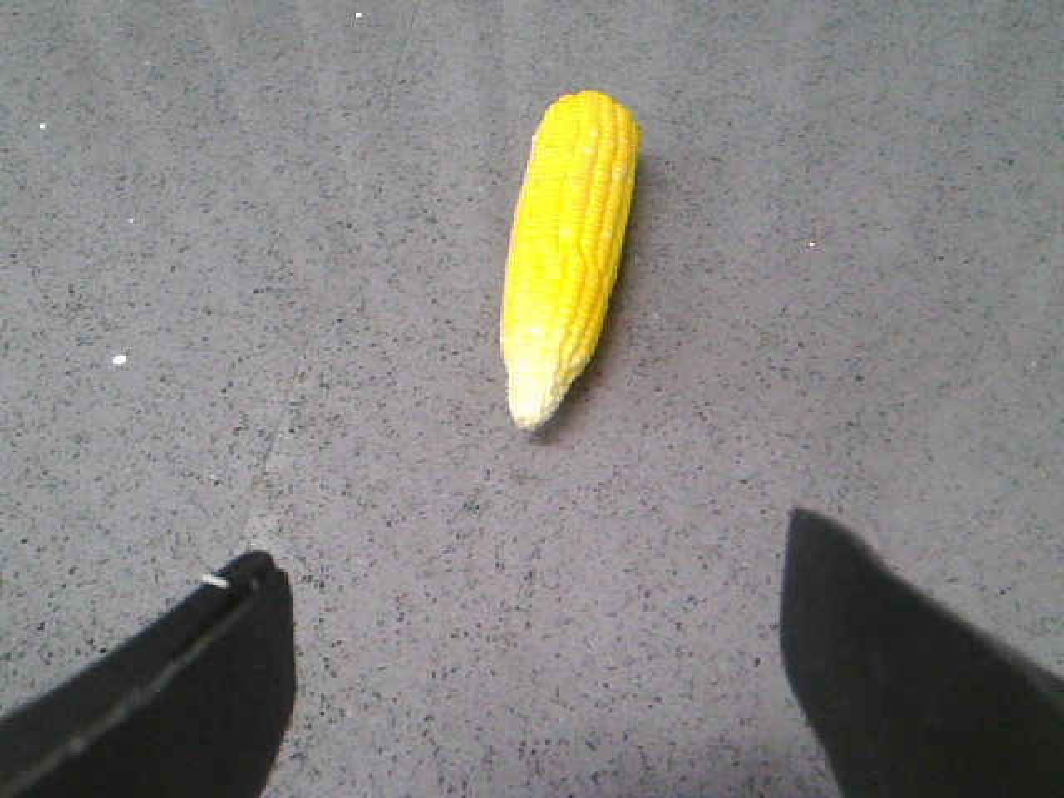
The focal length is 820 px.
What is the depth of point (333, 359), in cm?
35.6
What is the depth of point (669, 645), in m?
0.276
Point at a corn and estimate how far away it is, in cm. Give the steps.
Location: (571, 216)
Endpoints: (509, 249), (615, 271)
Size in the image = √((615 - 509)² + (271 - 249)²) = 108 px
Physical size ≈ 4.5 cm
Distance from the camera = focal length × physical size / size in the image = 820 × 4.5 / 108 = 34.2 cm
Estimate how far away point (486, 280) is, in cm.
38.3
